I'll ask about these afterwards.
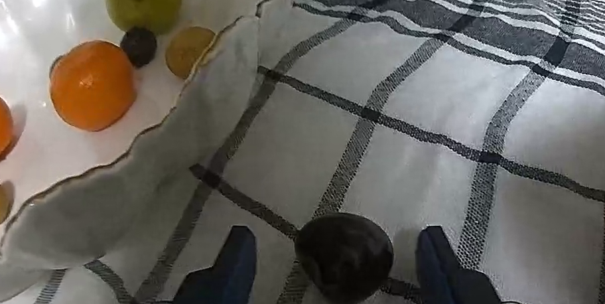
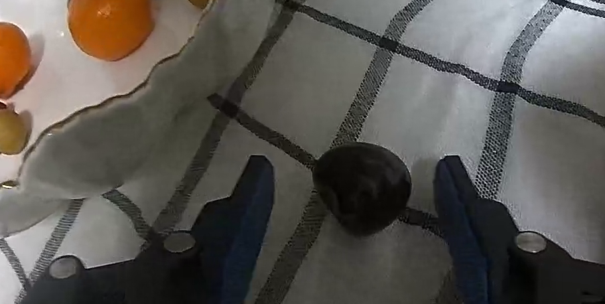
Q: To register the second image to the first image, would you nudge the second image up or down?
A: down
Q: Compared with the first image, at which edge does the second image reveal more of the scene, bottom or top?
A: bottom
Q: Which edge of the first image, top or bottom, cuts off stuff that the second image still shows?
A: bottom
